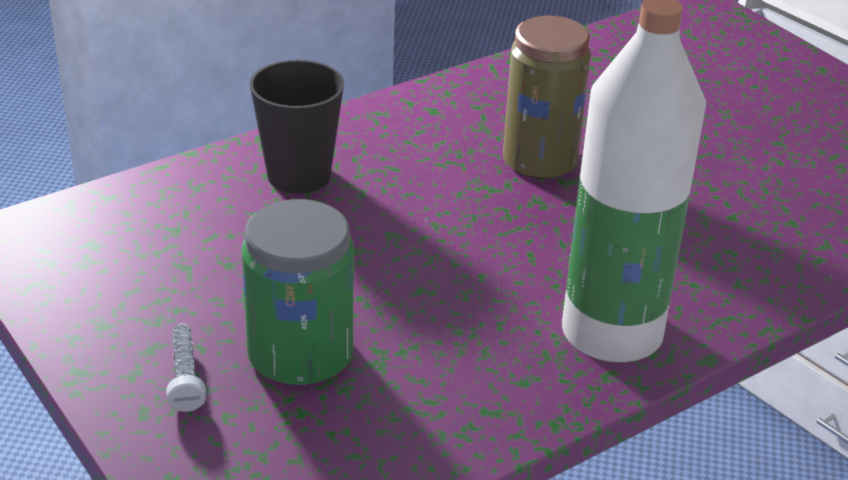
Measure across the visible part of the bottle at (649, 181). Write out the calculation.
True size ≈ 8.5 cm
Edges: (581, 173), (690, 186)
Size in the image = √((690 − 581)² + (186 − 173)²) = 110 px
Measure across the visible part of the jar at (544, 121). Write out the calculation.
True size ≈ 16.0 cm
Edges: (540, 178), (554, 16)
Size in the image = √((554 − 540)² + (178 − 16)²) = 163 px
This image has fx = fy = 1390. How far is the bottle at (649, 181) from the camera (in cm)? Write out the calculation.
Distance from the camera = focal length × true size / size in the image = 1390 × 8.5 / 110 = 107.4 cm
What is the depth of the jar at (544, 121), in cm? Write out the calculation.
Distance from the camera = focal length × true size / size in the image = 1390 × 16.0 / 163 = 136.4 cm
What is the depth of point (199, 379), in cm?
109.6
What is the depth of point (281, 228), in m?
1.083
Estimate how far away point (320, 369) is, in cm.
112.1
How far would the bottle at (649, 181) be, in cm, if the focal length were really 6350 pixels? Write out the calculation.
Distance from the camera = focal length × true size / size in the image = 6350 × 8.5 / 110 = 490.7 cm
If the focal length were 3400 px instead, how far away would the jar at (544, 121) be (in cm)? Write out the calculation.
Distance from the camera = focal length × true size / size in the image = 3400 × 16.0 / 163 = 333.7 cm
